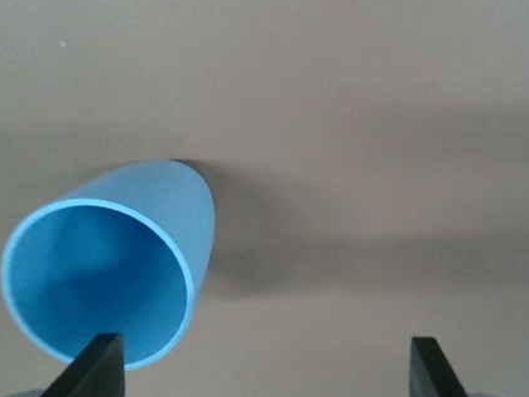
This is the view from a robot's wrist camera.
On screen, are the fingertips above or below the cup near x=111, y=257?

The fingertips appear below the cup near x=111, y=257 in the frame.

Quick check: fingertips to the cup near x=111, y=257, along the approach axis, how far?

Roughly 10.5 centimeters ahead of the tips.

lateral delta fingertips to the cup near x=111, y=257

That's 9.3 centimeters left.

